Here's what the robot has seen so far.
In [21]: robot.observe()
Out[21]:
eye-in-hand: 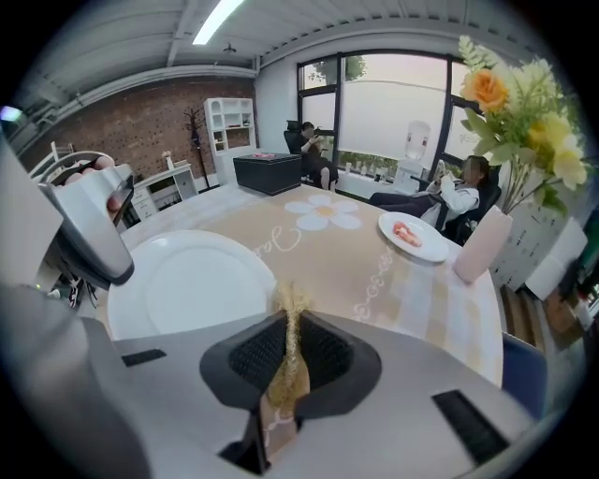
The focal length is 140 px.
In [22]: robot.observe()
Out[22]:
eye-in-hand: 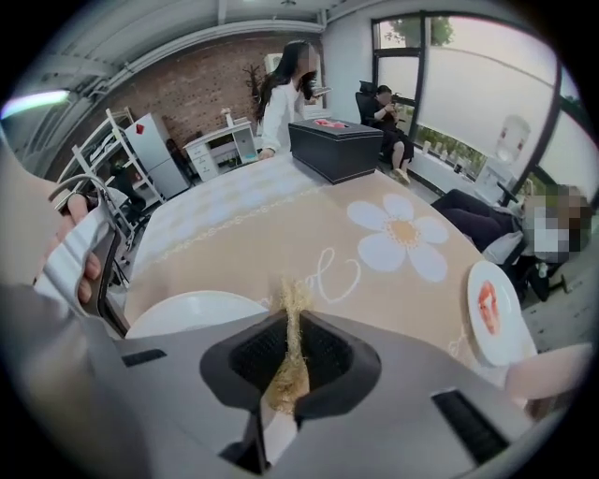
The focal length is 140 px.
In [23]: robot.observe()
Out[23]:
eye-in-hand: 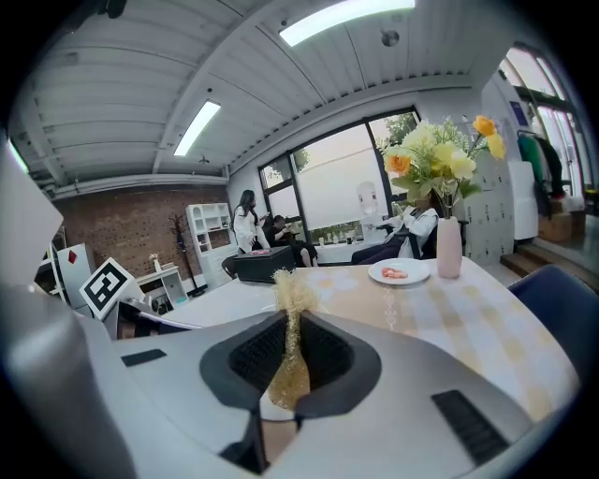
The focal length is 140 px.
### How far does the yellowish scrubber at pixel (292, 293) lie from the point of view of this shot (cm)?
10.7

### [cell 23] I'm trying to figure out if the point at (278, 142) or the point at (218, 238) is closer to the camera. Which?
point at (278, 142)

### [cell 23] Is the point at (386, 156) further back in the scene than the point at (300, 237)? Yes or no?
no

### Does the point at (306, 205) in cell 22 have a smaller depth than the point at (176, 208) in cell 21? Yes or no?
yes

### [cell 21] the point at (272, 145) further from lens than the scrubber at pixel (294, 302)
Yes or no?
yes

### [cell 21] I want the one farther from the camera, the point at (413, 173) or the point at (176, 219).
point at (413, 173)

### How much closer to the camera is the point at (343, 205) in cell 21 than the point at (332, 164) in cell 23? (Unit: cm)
206.6

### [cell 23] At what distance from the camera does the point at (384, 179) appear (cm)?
200.2

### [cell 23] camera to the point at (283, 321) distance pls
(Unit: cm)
9.5

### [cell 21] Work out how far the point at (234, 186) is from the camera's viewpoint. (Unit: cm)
46.1

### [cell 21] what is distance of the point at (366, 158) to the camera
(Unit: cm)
201.7

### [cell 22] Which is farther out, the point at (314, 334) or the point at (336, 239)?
point at (336, 239)

